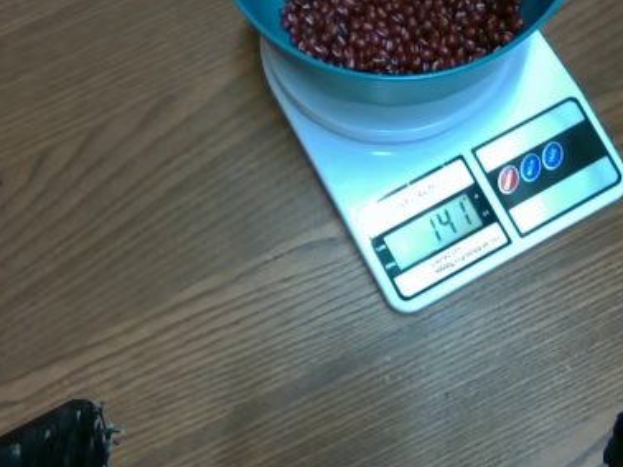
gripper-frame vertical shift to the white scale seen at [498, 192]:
down 3.3 centimetres
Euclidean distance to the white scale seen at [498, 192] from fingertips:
22.1 centimetres
